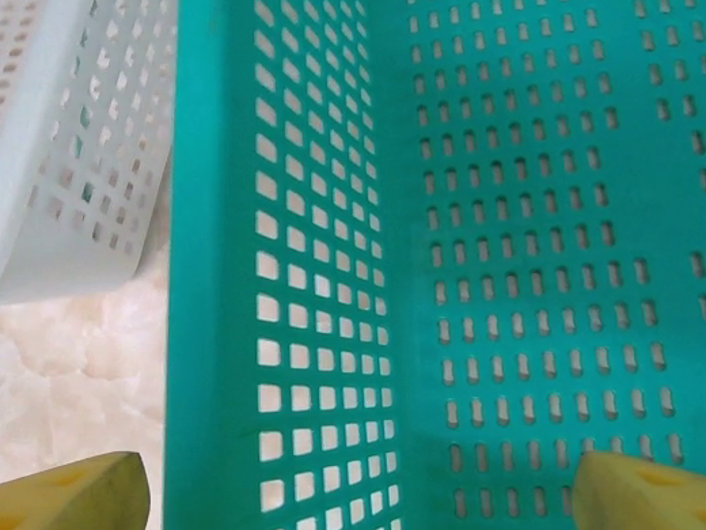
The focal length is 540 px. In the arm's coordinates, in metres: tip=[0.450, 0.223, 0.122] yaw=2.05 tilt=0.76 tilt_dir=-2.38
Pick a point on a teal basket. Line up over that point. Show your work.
Teal basket: pixel (274, 284)
Spot straight below the gripper: (432, 450)
Offset right in the image ≈ -0.028 m
Offset up in the image ≈ 0.042 m
Image right, in the arm's axes = (cos(yaw), sin(yaw)) = (cos(2.05), sin(2.05)) = (-0.461, 0.887)
Image up, in the arm's axes = (-sin(yaw), cos(yaw)) = (-0.887, -0.461)
Move = offset right × image right + offset up × image up = -0.028 × (-0.461, 0.887) + 0.042 × (-0.887, -0.461) = (-0.024, -0.044) m
Target = tip + move = (0.450, 0.223) + (-0.024, -0.044) = (0.426, 0.179) m
Length of the move = √((-0.024)² + (-0.044)²) = 0.050 m
Lined up before moving (within 0.02 m)? 0.050 ≥ 0.02, so no
